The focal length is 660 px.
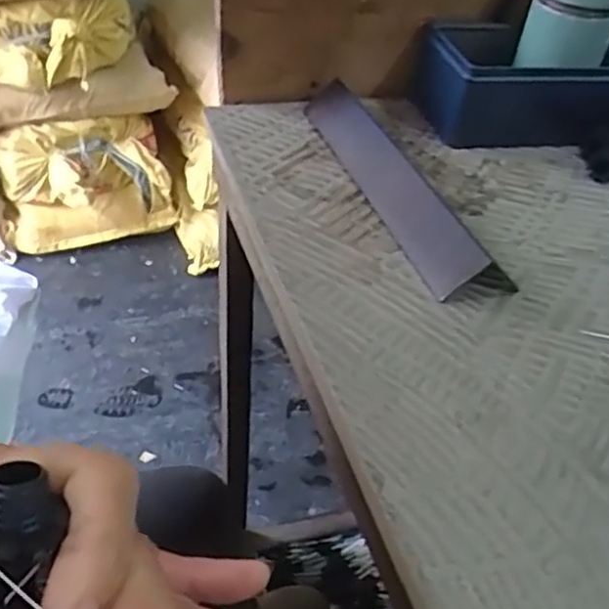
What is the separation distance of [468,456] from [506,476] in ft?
0.058

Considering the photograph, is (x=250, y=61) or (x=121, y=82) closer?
(x=250, y=61)

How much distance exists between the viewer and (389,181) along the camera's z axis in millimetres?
444

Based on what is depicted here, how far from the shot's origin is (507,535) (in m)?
0.260

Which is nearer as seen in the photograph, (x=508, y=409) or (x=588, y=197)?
(x=508, y=409)

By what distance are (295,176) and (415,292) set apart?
13.9 centimetres

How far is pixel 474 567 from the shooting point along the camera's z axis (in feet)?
0.813

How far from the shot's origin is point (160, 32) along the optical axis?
1921mm

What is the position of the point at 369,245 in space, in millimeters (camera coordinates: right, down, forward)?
(40, -36, 408)

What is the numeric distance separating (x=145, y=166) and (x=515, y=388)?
4.854 feet

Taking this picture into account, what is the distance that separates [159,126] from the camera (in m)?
1.938

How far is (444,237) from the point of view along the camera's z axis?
1.288 feet

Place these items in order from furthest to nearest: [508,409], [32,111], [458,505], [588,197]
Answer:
1. [32,111]
2. [588,197]
3. [508,409]
4. [458,505]

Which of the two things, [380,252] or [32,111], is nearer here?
[380,252]

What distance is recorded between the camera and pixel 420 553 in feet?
0.822

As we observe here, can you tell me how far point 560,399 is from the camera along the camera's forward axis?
32.3 cm

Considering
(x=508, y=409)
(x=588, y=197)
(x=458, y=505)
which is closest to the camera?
(x=458, y=505)

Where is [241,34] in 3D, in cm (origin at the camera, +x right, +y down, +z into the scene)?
(-4.8, -20.5, 51.4)

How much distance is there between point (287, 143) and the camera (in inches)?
19.82

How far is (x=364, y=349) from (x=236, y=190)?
178mm

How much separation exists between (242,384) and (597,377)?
1.405 feet

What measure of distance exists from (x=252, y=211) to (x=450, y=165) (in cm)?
16.3

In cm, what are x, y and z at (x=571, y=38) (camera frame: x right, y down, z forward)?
(20.8, -20.7, 53.2)
